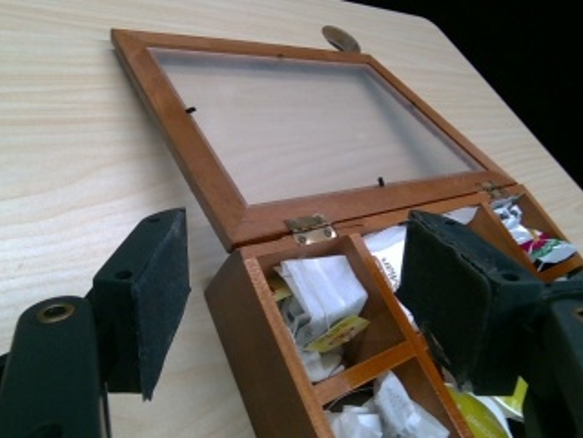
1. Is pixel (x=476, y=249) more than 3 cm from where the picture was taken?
Yes
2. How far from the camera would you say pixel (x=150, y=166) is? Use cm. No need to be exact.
23 cm or so.
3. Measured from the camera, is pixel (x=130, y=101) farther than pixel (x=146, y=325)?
Yes
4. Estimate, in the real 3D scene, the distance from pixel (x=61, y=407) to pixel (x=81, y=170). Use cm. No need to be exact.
Best guess: 19 cm.
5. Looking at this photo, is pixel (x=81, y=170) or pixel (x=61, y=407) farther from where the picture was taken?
Pixel (x=81, y=170) lies farther out.
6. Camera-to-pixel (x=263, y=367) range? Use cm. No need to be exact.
About 16 cm from the camera.
